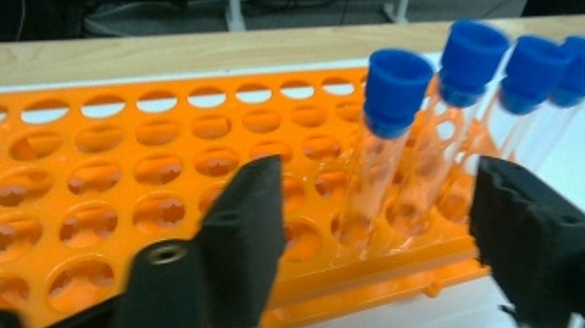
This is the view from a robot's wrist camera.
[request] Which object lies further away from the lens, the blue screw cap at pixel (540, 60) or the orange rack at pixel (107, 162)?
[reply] It would be the orange rack.
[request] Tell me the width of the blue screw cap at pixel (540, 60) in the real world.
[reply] I'd put it at 0.6 in.
